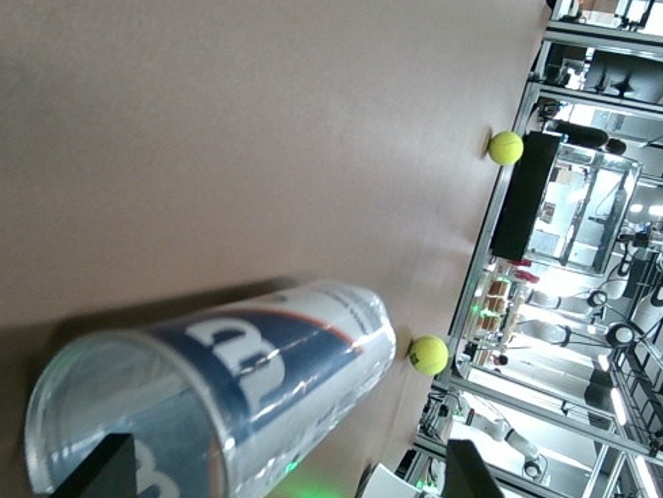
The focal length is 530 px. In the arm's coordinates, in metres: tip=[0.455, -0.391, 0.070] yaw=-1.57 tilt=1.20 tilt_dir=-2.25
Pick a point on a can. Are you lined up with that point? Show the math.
Can: pixel (212, 413)
Where the gripper would land if lowered vertically: (205, 428)
Error right in the picture ≈ -0.005 m
Error up in the picture ≈ 0.021 m
Picture right, in the arm's axes = (cos(yaw), sin(yaw)) = (cos(-1.57), sin(-1.57)) = (0.001, -1.000)
Picture up, in the arm's axes = (-sin(yaw), cos(yaw)) = (1.000, 0.001)
Move = error right × picture right + error up × picture up = -0.005 × (0.001, -1.000) + 0.021 × (1.000, 0.001) = (0.021, 0.005) m
New position = tip + move = (0.455, -0.391) + (0.021, 0.005) = (0.476, -0.386) m
Distance to move = √(0.021² + 0.005²) = 0.022 m
Lined up (within 0.02 m)? 0.022 ≥ 0.02, so no
